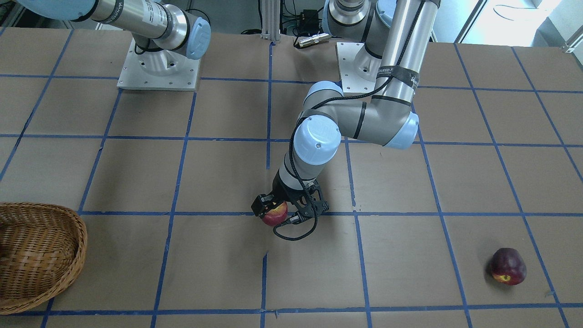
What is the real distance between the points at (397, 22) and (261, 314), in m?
0.677
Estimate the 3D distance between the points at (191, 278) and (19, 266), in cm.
39.4
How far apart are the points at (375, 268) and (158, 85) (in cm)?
86.8
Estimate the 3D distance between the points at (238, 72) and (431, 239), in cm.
80.4
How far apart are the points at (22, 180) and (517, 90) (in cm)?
158.6
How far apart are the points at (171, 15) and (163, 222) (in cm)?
53.0
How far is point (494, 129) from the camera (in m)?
1.035
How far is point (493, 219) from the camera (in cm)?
87.4
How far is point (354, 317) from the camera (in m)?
0.739
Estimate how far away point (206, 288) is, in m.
0.752
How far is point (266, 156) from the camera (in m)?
0.941
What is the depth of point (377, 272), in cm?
79.2
